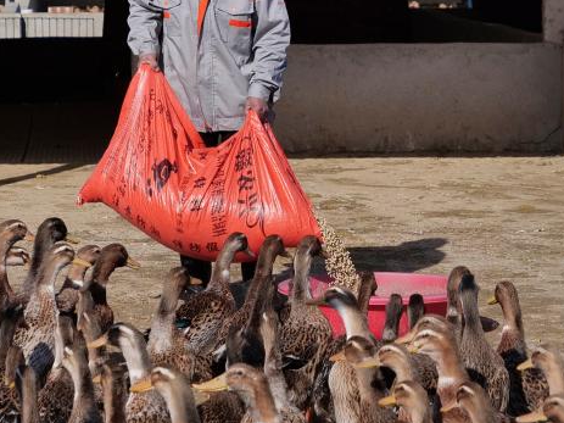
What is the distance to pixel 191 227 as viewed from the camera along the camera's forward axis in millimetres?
9519

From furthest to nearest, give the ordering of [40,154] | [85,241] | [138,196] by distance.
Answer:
[40,154] > [85,241] > [138,196]

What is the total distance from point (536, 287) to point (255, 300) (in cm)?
263

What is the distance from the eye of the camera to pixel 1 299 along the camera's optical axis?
8987 millimetres

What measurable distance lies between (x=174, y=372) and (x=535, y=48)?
9183 millimetres

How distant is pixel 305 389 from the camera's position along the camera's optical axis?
25.6ft

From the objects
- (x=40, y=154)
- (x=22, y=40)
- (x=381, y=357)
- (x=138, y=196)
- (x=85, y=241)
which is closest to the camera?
(x=381, y=357)

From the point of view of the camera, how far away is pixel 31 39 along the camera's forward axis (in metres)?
20.7

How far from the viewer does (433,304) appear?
922 cm

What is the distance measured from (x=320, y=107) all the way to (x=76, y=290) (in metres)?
6.68

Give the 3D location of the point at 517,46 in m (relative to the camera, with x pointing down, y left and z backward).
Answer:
(-1.33, -1.91, -15.49)

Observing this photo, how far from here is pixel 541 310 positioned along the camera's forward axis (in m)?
9.97

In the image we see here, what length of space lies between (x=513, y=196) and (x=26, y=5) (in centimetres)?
2295

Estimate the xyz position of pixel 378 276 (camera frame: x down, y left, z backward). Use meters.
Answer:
(0.34, -0.51, -10.14)

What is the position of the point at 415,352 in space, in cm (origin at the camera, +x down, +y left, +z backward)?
(56, -53, -766)

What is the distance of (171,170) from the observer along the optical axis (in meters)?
9.56

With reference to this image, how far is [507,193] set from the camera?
1358 centimetres

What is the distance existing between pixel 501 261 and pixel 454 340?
3579mm

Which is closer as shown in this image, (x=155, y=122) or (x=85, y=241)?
(x=155, y=122)

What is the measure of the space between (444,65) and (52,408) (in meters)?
8.53

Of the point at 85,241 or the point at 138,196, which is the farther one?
the point at 85,241

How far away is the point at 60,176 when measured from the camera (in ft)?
47.5

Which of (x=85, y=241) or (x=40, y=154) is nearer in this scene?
(x=85, y=241)
